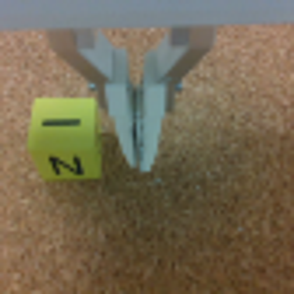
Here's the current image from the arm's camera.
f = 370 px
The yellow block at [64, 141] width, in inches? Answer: 1.4
